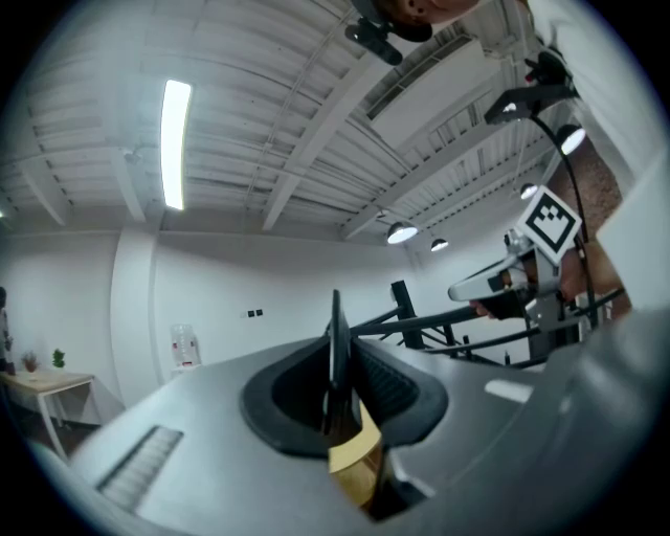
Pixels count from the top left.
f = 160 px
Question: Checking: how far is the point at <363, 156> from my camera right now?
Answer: 176.1 cm

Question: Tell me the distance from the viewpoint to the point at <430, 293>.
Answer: 487.5 cm

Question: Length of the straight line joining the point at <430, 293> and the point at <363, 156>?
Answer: 480.0 cm

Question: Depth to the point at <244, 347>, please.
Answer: 169.3 cm

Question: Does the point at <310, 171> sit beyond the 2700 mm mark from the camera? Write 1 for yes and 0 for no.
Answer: 0

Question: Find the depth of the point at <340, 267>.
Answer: 322.2 cm

